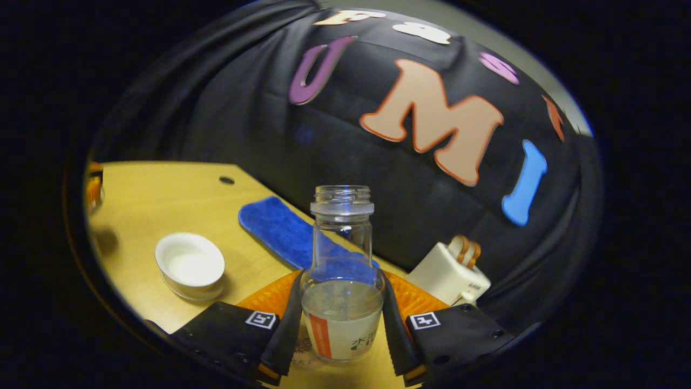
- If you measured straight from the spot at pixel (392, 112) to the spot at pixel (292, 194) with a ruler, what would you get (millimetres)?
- Close to 413 millimetres.
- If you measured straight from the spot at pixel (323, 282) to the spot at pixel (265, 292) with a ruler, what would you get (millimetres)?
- Close to 43 millimetres.
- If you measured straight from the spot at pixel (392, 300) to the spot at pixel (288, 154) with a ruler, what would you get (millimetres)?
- Close to 528 millimetres.
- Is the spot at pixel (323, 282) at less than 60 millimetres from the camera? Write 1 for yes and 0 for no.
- 0
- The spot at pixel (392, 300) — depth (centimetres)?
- 8.8 centimetres, roughly.
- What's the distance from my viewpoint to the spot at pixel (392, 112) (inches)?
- Estimated at 15.9 inches.
